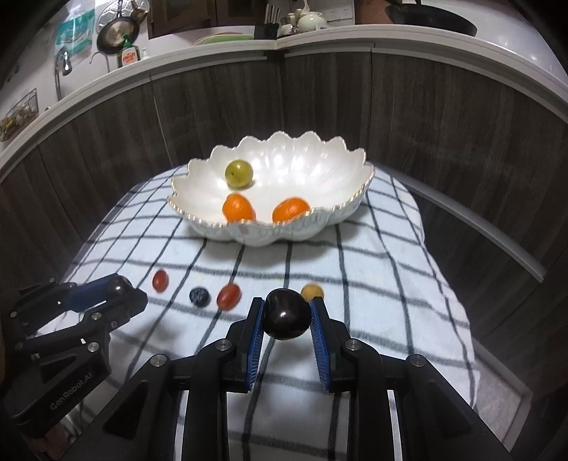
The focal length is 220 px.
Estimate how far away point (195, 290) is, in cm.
20.3
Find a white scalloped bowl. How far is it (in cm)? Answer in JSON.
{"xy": [332, 176], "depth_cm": 33.9}
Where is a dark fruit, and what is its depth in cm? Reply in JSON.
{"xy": [287, 311], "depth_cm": 10.5}
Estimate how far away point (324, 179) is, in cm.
34.8
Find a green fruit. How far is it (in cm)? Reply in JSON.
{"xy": [239, 170], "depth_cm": 33.3}
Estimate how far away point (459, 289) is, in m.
0.466
